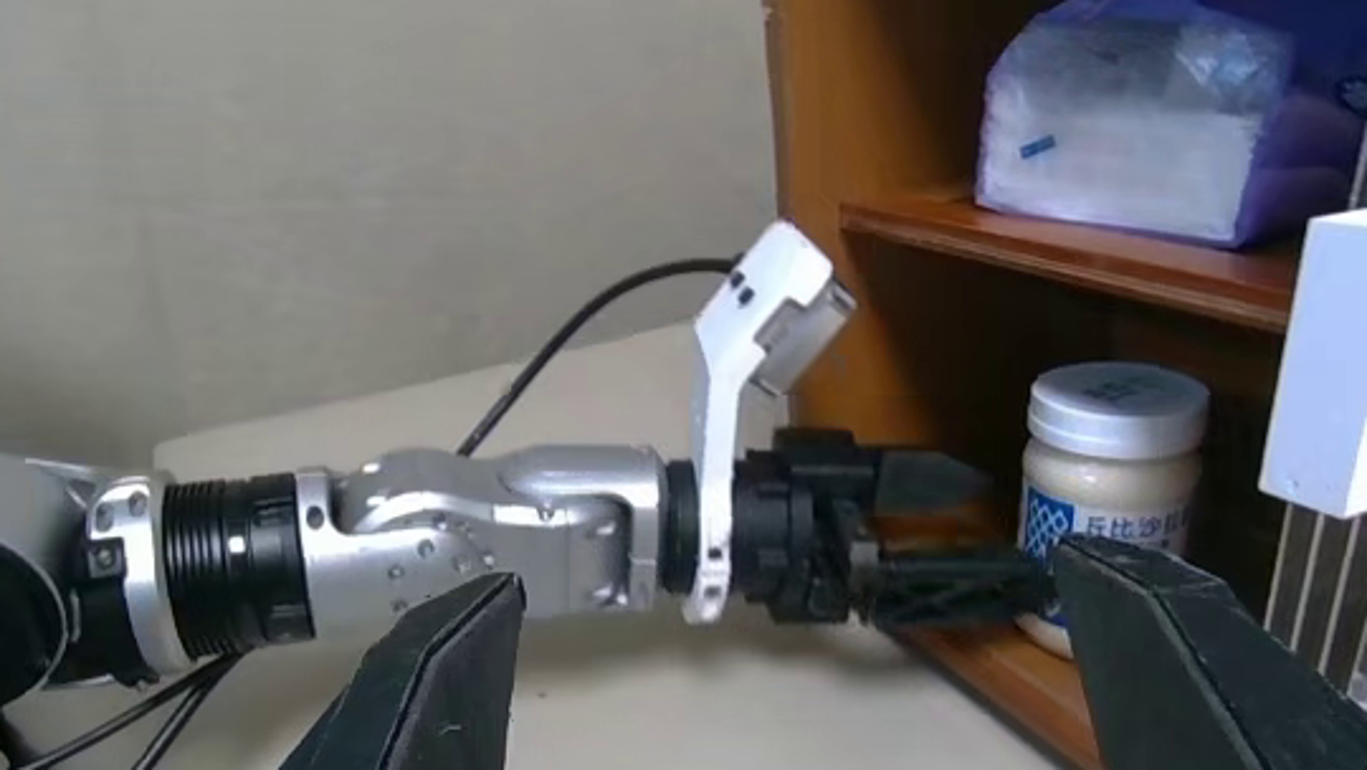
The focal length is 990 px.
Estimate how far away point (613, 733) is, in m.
0.354
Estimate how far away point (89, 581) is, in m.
0.278
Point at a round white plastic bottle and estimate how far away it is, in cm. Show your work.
Position in the image: (1110, 464)
Edge pixels: (1026, 454), (1198, 468)
Size in the image = √((1198 - 1026)² + (468 - 454)²) = 173 px
Real size ≈ 5.3 cm
Depth = focal length × real size / size in the image = 990 × 5.3 / 173 = 30.3 cm
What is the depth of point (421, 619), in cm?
9.7
